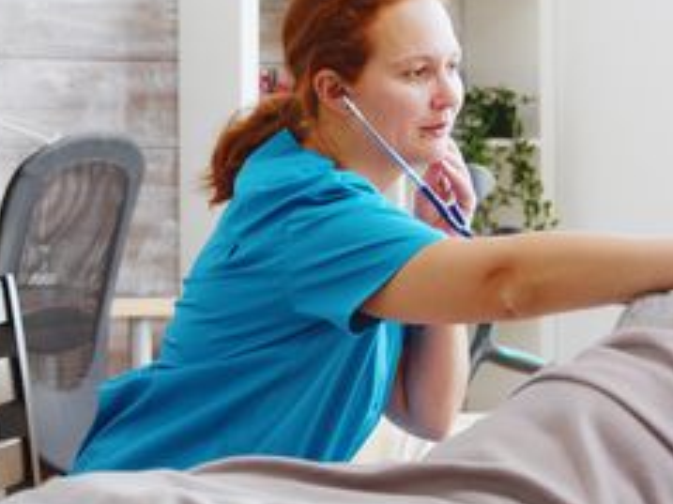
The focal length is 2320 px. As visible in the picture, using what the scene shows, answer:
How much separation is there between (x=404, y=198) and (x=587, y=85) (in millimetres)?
490

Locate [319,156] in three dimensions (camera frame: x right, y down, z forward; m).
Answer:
(-0.02, -0.10, 2.31)

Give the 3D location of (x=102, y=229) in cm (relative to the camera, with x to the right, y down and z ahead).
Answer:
(-41, -4, 407)

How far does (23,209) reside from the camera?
12.7 feet

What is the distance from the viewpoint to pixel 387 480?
1861 millimetres

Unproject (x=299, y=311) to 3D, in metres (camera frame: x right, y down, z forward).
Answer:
(-0.04, 0.06, 2.22)

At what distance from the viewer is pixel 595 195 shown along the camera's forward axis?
4755mm

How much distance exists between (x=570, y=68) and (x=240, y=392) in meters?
2.67

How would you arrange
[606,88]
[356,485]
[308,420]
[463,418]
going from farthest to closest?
[606,88]
[463,418]
[308,420]
[356,485]

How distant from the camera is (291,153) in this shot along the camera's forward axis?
233 cm

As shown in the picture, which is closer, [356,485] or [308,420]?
[356,485]

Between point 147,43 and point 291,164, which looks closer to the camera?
point 291,164

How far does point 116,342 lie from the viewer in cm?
488

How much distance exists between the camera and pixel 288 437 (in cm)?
228

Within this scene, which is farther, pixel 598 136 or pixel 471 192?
pixel 598 136

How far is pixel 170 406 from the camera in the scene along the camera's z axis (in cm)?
236

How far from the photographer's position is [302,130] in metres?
2.40

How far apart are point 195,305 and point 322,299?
23cm

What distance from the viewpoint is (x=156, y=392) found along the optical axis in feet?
7.76

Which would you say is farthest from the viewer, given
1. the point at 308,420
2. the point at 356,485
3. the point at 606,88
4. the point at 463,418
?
the point at 606,88

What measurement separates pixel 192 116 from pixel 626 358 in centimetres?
296

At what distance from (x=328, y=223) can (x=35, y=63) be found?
9.18 ft

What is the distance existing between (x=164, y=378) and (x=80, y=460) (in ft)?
0.49
